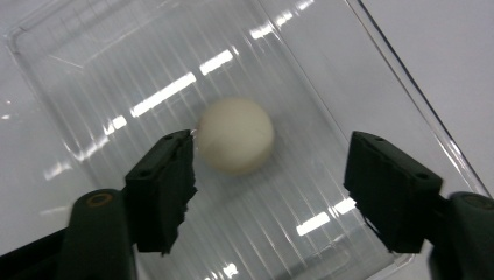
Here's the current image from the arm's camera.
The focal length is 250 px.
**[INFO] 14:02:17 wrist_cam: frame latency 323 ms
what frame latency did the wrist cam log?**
It logged a frame latency of 323 ms.

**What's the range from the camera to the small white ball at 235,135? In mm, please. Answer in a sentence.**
The camera sees the small white ball at 235,135 at a depth of 137 mm.

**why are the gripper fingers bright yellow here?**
They aren't yellow, the fingers in view are black or very dark.

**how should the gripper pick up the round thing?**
Center it between the fingers and close slowly with light force, since it could roll or be fragile.

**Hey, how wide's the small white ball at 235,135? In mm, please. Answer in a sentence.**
Side to side, the width of the small white ball at 235,135 is about 43 mm.

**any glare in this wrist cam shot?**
Yes, there are bright streaks of reflected light on the clear plastic.

